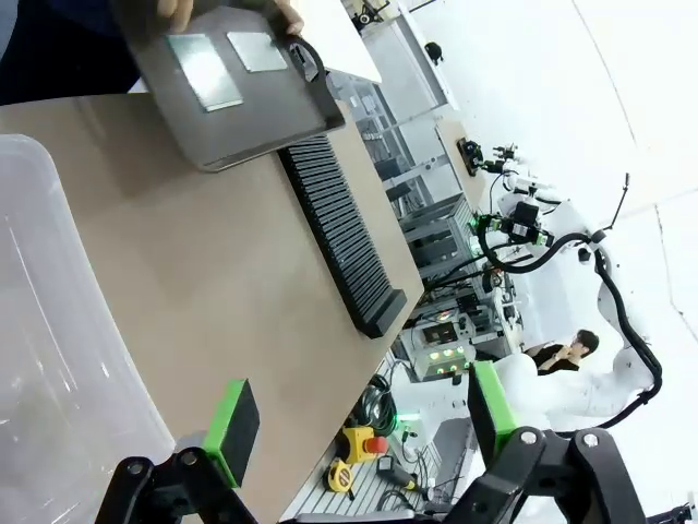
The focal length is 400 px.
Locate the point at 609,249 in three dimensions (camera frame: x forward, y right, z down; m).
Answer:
(0.821, 0.637, -0.045)

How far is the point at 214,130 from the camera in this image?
0.47m

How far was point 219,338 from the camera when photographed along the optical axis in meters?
0.47

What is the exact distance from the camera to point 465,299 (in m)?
2.72

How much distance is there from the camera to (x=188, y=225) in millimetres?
481

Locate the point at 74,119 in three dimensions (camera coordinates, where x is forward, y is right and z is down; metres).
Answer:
(0.358, -0.317, -0.172)

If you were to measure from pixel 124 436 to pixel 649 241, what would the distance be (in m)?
4.93

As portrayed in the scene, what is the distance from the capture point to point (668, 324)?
3.47 metres

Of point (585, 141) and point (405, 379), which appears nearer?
point (405, 379)

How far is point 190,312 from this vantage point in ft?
1.47

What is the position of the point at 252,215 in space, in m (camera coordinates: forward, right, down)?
(0.597, -0.149, -0.081)

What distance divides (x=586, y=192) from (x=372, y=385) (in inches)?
153.81

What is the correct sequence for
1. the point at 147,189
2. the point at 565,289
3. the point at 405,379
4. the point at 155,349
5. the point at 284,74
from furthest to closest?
the point at 565,289 > the point at 405,379 > the point at 284,74 > the point at 147,189 > the point at 155,349

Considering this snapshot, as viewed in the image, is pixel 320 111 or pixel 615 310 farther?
pixel 615 310

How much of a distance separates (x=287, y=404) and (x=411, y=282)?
0.59m

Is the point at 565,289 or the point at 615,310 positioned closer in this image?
the point at 615,310

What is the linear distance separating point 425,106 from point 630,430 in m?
3.71

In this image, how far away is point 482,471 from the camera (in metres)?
1.23

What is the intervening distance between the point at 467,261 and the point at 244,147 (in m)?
2.16

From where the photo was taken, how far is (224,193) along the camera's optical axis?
0.56m

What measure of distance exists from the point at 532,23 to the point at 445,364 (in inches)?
136.38

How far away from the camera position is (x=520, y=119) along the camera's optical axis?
3678 mm

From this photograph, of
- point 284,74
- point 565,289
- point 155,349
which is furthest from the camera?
point 565,289
